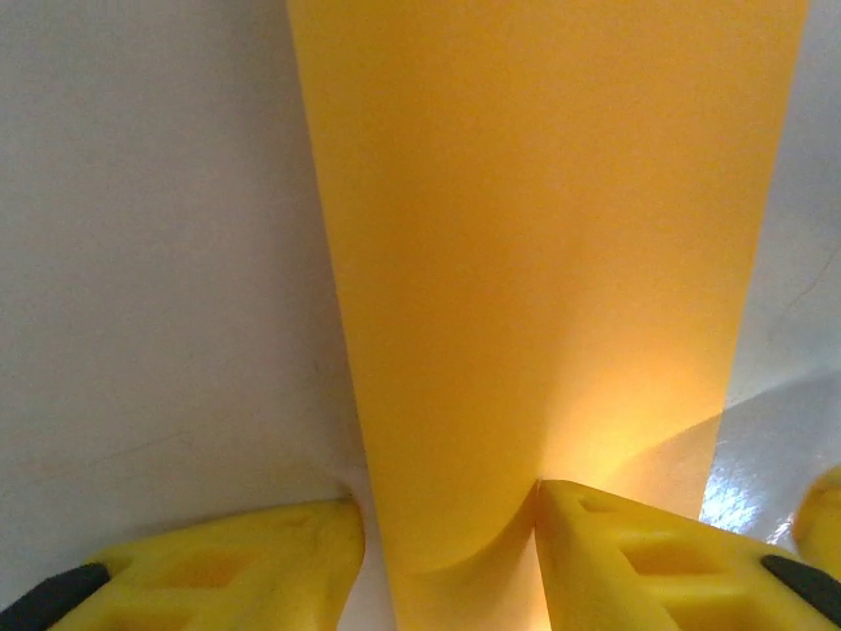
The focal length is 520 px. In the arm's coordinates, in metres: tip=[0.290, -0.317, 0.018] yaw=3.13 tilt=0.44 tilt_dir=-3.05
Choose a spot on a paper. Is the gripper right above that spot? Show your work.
Paper: at (539, 250)
Where the gripper would land: (429, 507)
Gap right in the image ≈ 0.018 m
Gap up in the image ≈ 0.046 m
Image right, in the arm's axes = (cos(yaw), sin(yaw)) = (cos(3.13), sin(3.13)) = (-1.000, 0.012)
Image up, in the arm's axes = (-sin(yaw), cos(yaw)) = (-0.012, -1.000)
Move = gap right × image right + gap up × image up = 0.018 × (-1.000, 0.012) + 0.046 × (-0.012, -1.000) = (-0.019, -0.046) m
Goal = tip + move = (0.290, -0.317) + (-0.019, -0.046) = (0.271, -0.363) m
Distance to move = √((-0.019)² + (-0.046)²) = 0.050 m
Lined up (within 0.02 m)? 0.050 ≥ 0.02, so no
